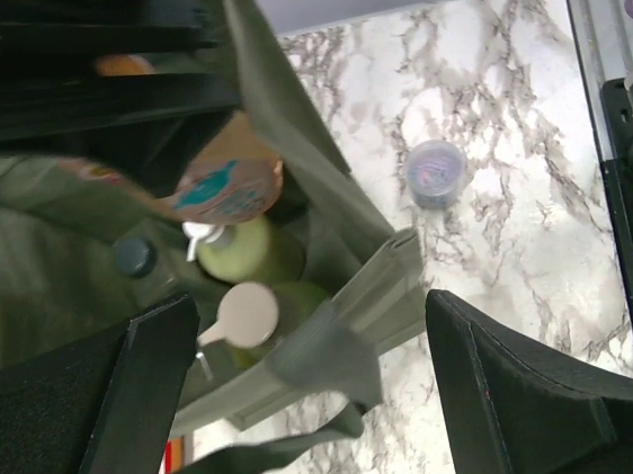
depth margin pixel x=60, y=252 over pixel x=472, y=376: 255mm
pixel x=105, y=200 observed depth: 386mm
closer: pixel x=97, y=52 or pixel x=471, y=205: pixel x=97, y=52
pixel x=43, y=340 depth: 288mm
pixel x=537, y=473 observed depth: 70mm
